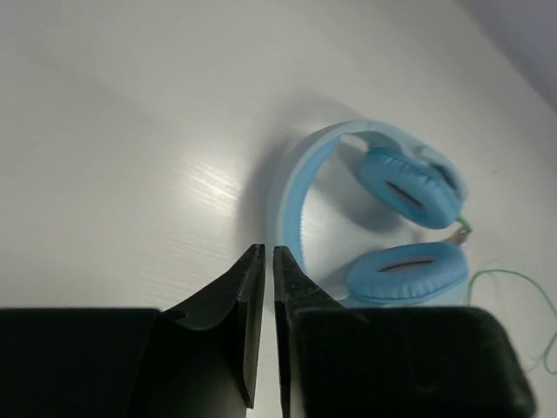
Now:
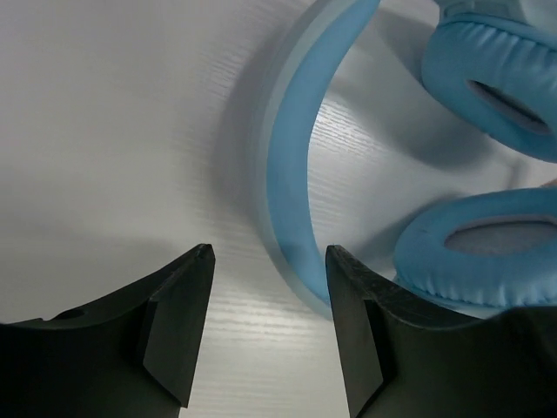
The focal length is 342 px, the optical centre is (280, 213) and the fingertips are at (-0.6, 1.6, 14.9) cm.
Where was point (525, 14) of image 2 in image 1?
[403, 152]
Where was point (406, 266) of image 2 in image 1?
[354, 282]
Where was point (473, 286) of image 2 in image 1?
[391, 287]
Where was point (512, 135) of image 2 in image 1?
[407, 211]
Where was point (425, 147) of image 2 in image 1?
[363, 219]
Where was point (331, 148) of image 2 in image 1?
[311, 215]
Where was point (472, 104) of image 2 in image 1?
[386, 193]
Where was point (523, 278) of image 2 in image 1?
[415, 281]
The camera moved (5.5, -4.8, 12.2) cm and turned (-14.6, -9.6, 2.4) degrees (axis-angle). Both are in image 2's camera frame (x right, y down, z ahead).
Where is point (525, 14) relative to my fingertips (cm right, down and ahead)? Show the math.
Same point in image 1: (403, 152)
Lens distortion: too large to triangulate
Estimated depth ≈ 13.7 cm
Right of the camera ≈ 9.9 cm
Down from the camera ≈ -8.1 cm
Offset = (right, down, depth) - fingertips = (9.9, -8.1, 13.7) - (-0.6, 1.6, 14.9) = (10.5, -9.7, -1.2) cm
Is that point where the fingertips would close? no
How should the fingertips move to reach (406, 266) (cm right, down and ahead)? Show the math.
Same point in image 1: (354, 282)
Lens distortion: small
Corrected for the turn = (354, 282) rotated by (14.6, 9.6, -2.4) degrees = (416, 191)
Disparity in y = 191 - 266 = -75 px
Pixels from centre = 191 - 213 = -22 px
Depth = (focal length × move down - pixels from centre × move ahead) / disparity = (342 × (-4.8) - (-22) × 12.2) / (-75) = (-1641.6 - (-268.4)) / (-75) = -1373.2 / (-75) = 18.3 cm
Right of the camera = (x - centre x) × depth / focal length = (406 - 280) × 18.3 / 342 = 6.7 cm
Down from the camera = (y - centre y) × depth / focal length = (266 - 213) × 18.3 / 342 = 2.8 cm
Offset = (right, down, depth) - fingertips = (6.7, 2.8, 18.3) - (-0.6, 1.6, 14.9) = (7.3, 1.2, 3.4) cm
Is that point where the fingertips would close? no
